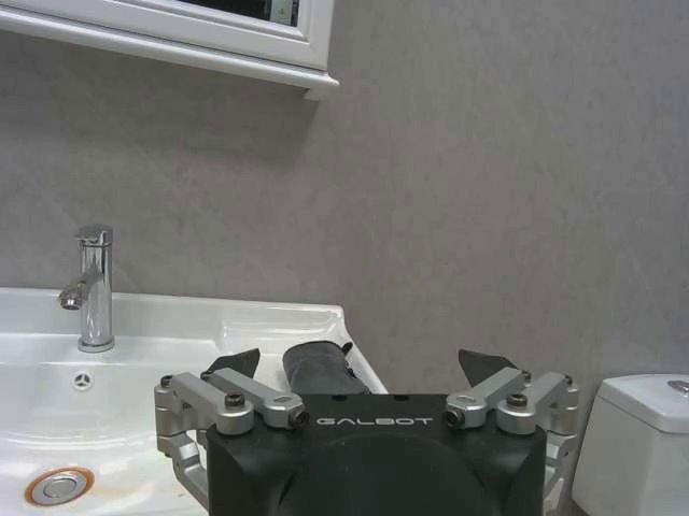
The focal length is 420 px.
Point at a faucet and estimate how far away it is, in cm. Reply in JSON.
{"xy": [87, 295], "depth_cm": 55.8}
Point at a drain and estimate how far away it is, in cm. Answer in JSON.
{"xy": [60, 486], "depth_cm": 53.8}
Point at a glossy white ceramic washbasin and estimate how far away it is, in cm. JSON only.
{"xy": [75, 407], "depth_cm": 59.8}
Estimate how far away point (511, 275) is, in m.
0.908
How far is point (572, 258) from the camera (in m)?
0.938
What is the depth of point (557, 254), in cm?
92.6
